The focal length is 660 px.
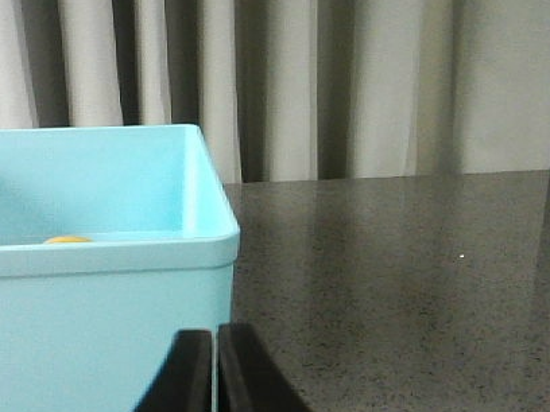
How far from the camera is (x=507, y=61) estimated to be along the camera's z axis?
31.44 inches

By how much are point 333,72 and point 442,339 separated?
1.431 feet

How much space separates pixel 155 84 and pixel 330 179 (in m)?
0.246

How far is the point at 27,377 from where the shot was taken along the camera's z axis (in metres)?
0.305

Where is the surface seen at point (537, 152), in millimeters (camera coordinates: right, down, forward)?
(318, -65, 836)

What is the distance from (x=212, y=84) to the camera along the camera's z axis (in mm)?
739

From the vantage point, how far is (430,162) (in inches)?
33.03

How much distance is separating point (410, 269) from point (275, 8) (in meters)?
0.345

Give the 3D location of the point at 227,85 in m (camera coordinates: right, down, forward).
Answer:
(-0.054, -0.135, 0.739)

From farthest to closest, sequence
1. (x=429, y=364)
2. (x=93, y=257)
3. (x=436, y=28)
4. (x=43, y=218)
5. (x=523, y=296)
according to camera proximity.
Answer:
1. (x=436, y=28)
2. (x=43, y=218)
3. (x=523, y=296)
4. (x=429, y=364)
5. (x=93, y=257)

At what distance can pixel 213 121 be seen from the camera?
0.754m

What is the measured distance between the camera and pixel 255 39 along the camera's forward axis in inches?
29.57

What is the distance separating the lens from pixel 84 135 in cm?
57.3

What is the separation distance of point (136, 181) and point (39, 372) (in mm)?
307

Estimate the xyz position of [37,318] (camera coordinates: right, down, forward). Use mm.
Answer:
(-108, 51, 295)

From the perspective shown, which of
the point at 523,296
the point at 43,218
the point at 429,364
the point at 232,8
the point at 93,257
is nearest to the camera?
the point at 93,257

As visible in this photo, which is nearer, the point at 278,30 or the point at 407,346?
the point at 407,346

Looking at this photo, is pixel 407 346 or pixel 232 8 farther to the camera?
pixel 232 8

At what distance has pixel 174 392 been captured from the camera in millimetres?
90

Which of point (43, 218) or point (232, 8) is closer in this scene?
point (43, 218)

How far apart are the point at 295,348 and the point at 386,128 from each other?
43.6 centimetres

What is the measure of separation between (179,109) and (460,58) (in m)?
0.334

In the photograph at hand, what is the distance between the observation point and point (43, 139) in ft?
1.863
